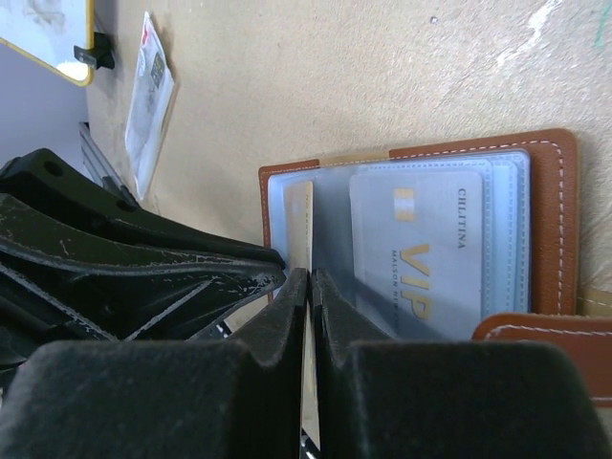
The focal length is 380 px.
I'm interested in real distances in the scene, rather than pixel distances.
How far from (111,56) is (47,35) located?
7.5cm

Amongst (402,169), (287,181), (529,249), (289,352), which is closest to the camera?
(289,352)

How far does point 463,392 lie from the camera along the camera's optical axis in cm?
3.1

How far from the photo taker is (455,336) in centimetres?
11.8

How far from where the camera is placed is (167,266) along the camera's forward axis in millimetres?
160

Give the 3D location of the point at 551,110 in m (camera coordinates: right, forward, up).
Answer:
(0.064, 0.099, 0.033)

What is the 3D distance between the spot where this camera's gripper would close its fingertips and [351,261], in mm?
17

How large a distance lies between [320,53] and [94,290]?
143 mm

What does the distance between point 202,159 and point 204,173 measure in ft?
0.035

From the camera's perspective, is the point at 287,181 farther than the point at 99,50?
No

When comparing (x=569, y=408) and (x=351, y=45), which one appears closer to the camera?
(x=569, y=408)

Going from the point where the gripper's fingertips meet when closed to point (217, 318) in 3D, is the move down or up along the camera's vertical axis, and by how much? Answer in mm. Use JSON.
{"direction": "down", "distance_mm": 26}

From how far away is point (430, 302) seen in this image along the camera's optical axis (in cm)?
12.3

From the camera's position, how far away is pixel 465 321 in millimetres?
114

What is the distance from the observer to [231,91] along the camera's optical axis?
9.07 inches

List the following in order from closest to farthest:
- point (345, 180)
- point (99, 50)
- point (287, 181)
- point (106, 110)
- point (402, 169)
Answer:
point (402, 169), point (345, 180), point (287, 181), point (99, 50), point (106, 110)

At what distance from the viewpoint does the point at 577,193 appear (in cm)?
9.4

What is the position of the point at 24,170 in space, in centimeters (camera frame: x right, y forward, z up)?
(-11.4, 14.6, 2.5)

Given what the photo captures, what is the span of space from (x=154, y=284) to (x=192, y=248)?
0.024 m

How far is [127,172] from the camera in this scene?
0.474 metres

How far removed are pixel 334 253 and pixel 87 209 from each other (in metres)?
0.107

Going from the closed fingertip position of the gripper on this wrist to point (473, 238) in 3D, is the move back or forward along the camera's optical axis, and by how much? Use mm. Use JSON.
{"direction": "back", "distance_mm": 42}

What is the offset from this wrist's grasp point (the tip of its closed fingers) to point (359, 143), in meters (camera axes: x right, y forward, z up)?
(0.020, 0.005, 0.053)

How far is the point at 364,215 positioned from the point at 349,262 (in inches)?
0.87

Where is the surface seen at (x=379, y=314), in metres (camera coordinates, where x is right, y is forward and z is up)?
(0.025, 0.142, -0.030)

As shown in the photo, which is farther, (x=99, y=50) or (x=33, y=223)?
(x=99, y=50)

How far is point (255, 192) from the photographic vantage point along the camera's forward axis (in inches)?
8.94
